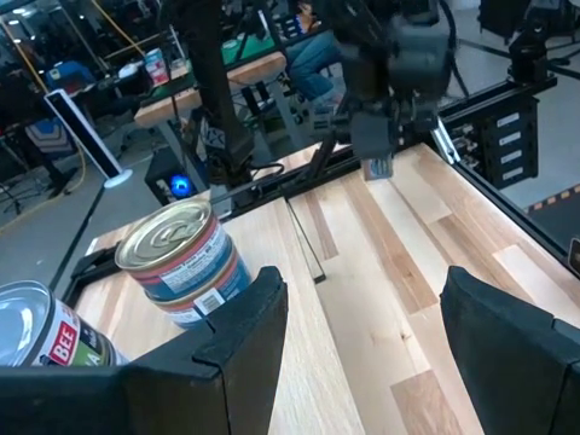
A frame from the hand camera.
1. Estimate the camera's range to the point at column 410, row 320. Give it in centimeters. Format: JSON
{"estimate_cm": 43.8}
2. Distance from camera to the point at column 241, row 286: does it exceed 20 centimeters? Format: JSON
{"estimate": true}
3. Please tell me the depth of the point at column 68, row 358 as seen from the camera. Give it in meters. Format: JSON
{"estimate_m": 0.138}
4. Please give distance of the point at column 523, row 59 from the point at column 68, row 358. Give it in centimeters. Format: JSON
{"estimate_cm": 84.0}
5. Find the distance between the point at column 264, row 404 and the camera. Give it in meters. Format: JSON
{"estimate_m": 0.082}
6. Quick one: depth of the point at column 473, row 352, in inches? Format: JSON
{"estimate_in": 3.2}
